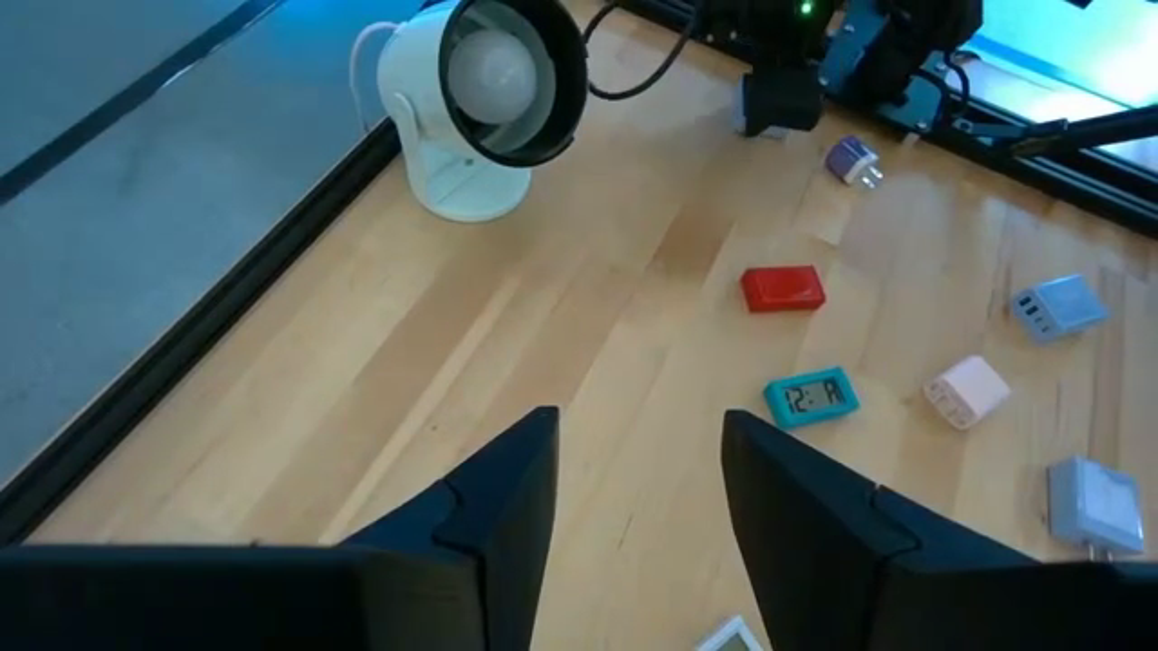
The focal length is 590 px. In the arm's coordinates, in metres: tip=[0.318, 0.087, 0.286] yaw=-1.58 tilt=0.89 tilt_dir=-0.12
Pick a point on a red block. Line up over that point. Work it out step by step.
Red block: pixel (782, 288)
Where the gripper would land: (536, 604)
Gap right in the picture ≈ 0.190 m
Gap up in the picture ≈ 0.237 m
Picture right, in the arm's axes = (cos(yaw), sin(yaw)) = (cos(-1.58), sin(-1.58)) = (-0.009, -1.000)
Picture up, in the arm's axes = (-sin(yaw), cos(yaw)) = (1.000, -0.009)
Move = gap right · picture right + gap up · picture up = 0.190 · (-0.009, -1.000) + 0.237 · (1.000, -0.009) = (0.235, -0.192) m
New position = tip + move = (0.318, 0.087) + (0.235, -0.192) = (0.553, -0.105) m
Distance to move = √(0.235² + (-0.192)²) = 0.303 m
Already lined up (within 0.02 m)? 0.303 ≥ 0.02, so no
